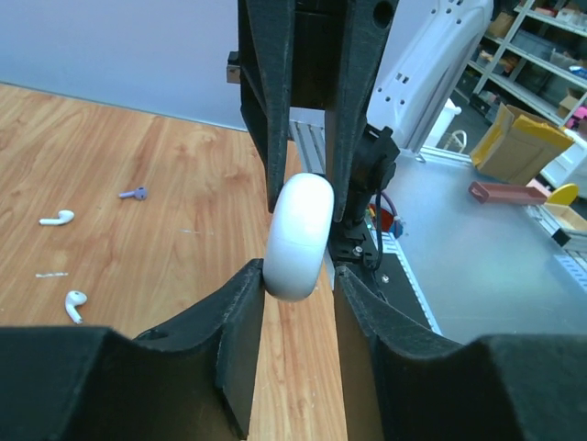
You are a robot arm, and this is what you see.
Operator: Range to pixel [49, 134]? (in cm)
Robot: 50.6
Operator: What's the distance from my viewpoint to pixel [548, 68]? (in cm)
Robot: 358.8
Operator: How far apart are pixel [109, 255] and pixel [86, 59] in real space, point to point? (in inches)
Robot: 18.2
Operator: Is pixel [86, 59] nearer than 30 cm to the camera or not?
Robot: Nope
